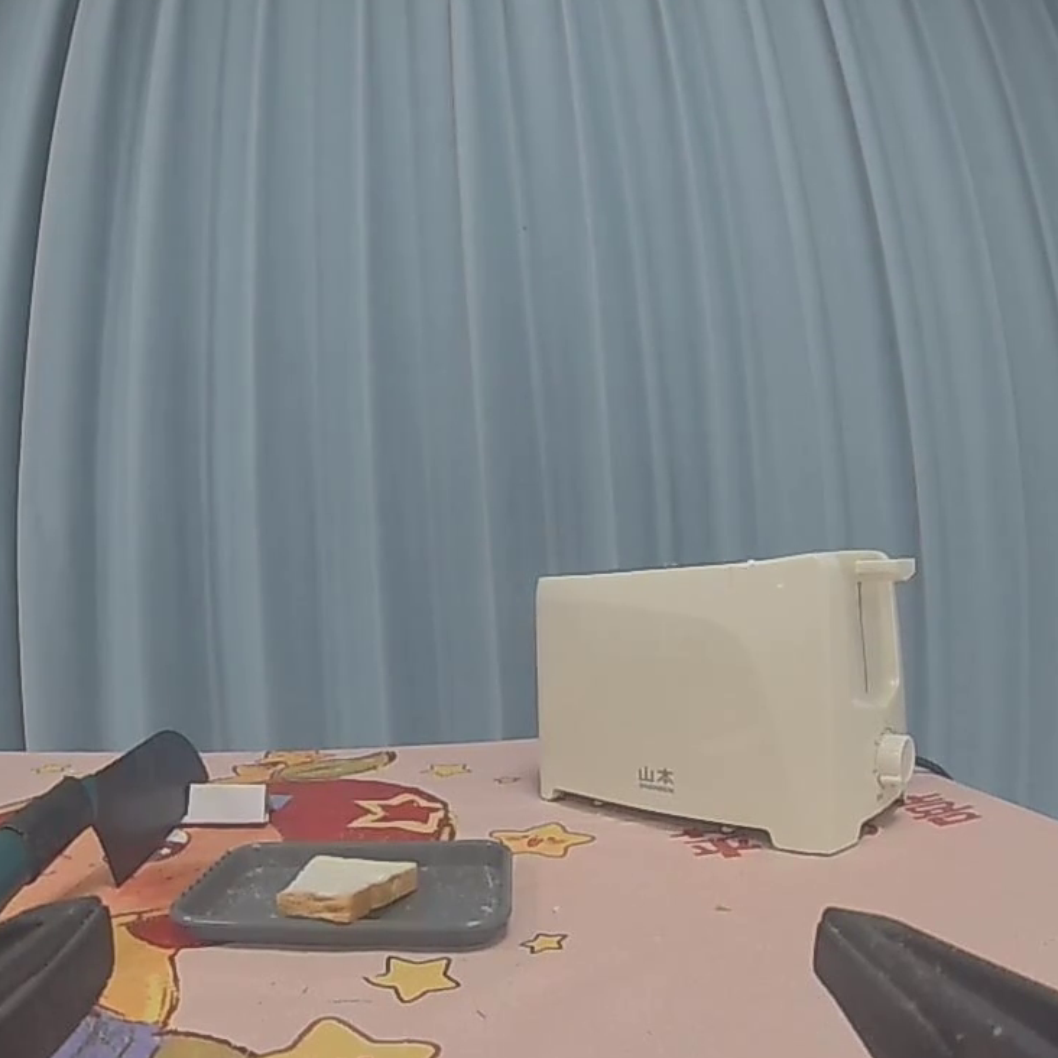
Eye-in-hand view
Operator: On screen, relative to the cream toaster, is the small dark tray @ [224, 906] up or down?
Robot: Down.
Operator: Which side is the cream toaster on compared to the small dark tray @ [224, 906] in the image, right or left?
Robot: Right.
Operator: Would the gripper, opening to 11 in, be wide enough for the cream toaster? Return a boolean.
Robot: True
